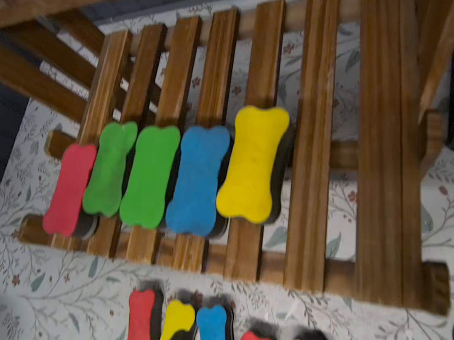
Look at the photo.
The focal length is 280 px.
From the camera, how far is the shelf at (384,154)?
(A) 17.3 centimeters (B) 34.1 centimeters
A

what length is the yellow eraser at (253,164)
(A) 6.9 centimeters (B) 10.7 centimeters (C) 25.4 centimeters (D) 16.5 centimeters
A

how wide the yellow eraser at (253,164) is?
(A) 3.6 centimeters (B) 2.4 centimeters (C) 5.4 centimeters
A

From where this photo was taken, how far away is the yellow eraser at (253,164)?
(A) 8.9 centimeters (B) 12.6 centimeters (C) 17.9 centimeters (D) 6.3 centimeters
C

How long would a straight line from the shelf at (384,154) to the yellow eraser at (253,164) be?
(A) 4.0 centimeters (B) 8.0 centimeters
B

